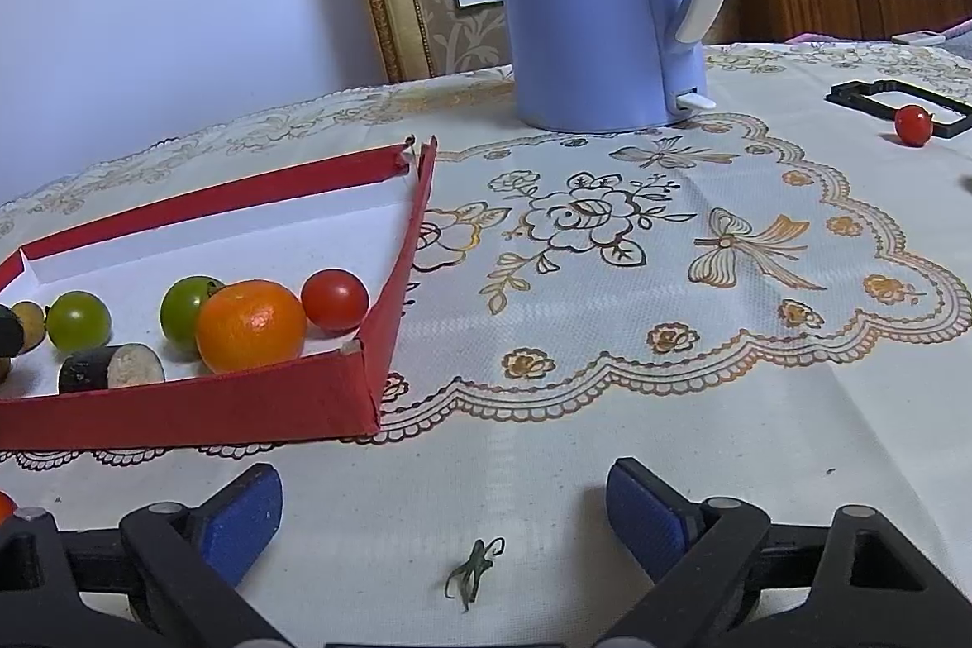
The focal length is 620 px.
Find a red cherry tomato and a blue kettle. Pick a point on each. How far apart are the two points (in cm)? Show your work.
Red cherry tomato: pixel (335, 298), depth: about 23.9 cm
Blue kettle: pixel (610, 15), depth: about 35.3 cm
Gap in the image plane: about 24.1 cm
Depth gap = 35.3 - 23.9 = 11.4 cm
Total distance = sqrt(gap in the image plane^2 + depth gap^2) = sqrt(24.1^2 + 11.4^2) = 26.7 cm
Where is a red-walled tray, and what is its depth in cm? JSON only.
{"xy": [321, 395], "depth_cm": 18.9}
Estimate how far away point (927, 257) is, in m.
0.209
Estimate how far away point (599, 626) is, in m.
0.127
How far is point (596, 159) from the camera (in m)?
0.355
